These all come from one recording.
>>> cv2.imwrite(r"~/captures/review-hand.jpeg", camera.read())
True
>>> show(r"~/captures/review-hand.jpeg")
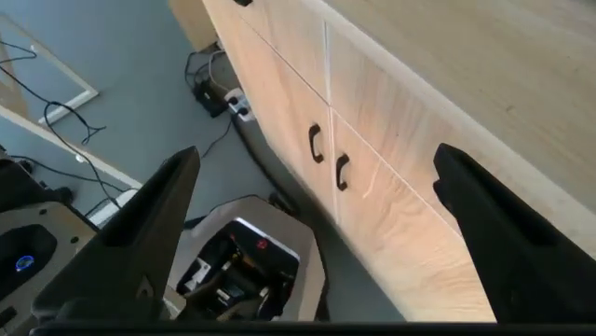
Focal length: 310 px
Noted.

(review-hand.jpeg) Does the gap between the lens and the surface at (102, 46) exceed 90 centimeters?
yes
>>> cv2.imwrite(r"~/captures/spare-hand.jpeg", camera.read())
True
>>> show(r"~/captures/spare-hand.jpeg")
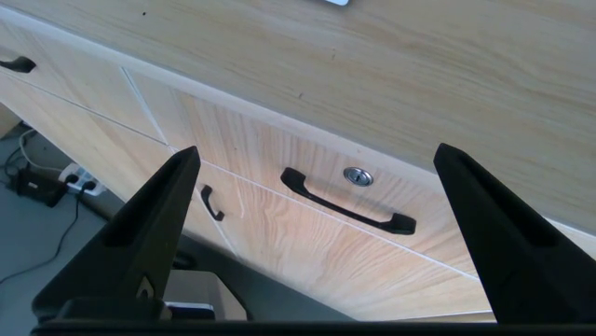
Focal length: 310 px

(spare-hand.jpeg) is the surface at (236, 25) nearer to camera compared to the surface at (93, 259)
no
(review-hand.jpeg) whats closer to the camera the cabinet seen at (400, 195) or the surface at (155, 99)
the cabinet seen at (400, 195)
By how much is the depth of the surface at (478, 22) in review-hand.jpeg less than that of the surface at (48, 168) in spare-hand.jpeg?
83.7 centimeters
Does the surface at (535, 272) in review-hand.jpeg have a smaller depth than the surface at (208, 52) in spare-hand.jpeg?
yes
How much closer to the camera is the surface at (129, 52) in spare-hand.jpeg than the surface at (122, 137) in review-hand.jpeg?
99.9 centimeters
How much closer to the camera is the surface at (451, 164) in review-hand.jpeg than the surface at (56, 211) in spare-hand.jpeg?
93.5 centimeters
